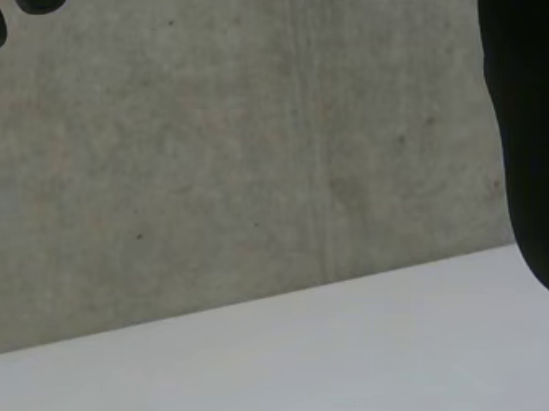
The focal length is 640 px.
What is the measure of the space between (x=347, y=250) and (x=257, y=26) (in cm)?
27.3

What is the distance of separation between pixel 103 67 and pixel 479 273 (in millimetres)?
461

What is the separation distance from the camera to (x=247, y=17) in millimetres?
659

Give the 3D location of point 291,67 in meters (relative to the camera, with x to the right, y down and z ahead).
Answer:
(0.017, -0.147, 0.683)

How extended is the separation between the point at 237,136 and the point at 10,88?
23.7 cm

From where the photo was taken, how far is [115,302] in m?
0.701

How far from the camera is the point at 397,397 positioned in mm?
526

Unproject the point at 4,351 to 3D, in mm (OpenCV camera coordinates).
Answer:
(-295, 160, 682)

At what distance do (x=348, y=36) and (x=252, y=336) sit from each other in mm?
332

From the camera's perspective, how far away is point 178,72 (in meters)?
0.656

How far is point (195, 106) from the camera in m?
0.669

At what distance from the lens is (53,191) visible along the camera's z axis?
65.6cm

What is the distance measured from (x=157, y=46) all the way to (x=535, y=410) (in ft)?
1.536

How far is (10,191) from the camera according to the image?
0.645 meters

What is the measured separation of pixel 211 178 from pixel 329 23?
0.207 m

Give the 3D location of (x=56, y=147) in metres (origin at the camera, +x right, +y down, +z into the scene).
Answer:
(-0.225, -0.060, 0.645)

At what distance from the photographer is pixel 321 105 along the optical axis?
2.300ft

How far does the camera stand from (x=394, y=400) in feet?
1.710
